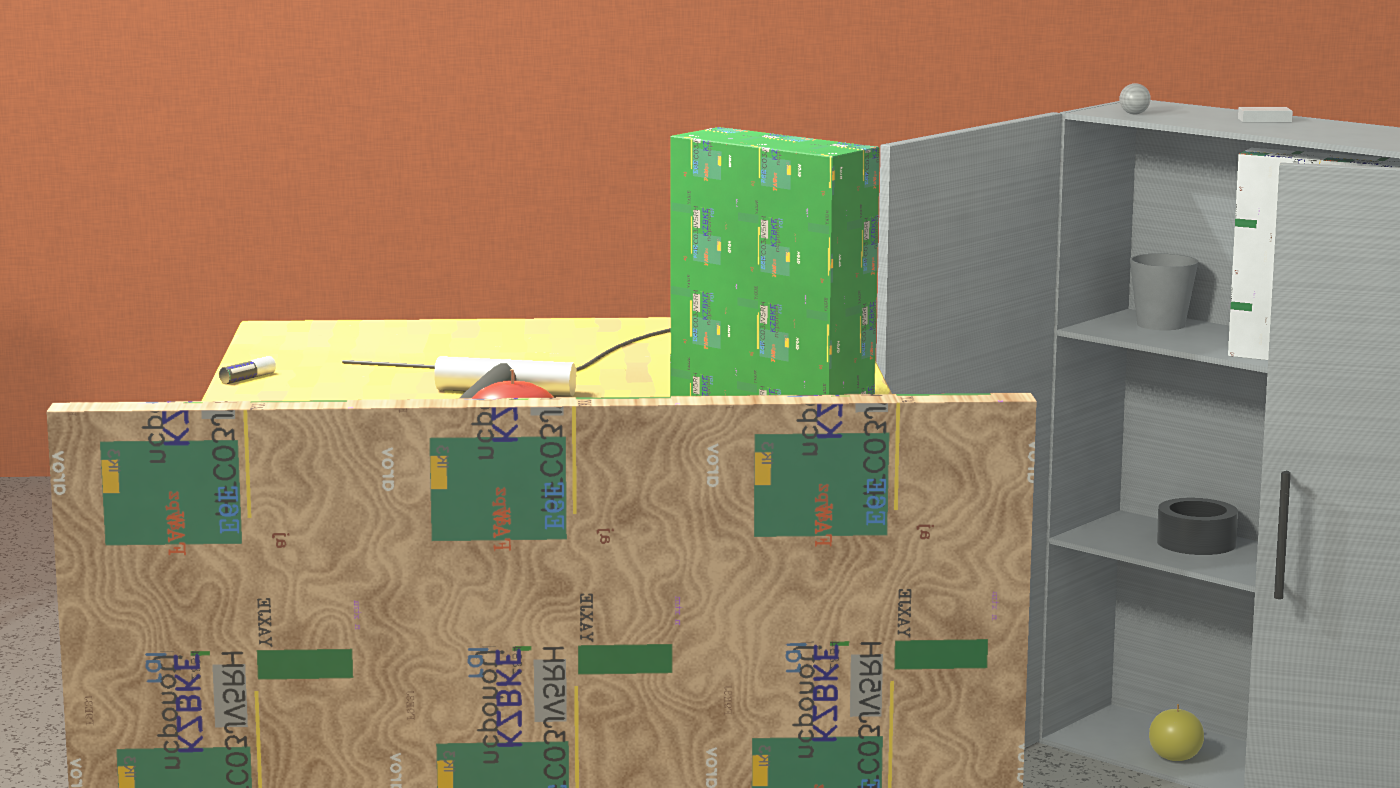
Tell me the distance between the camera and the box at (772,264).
2.0 m
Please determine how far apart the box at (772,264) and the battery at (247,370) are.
0.5 m
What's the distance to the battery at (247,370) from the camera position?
2.2 m
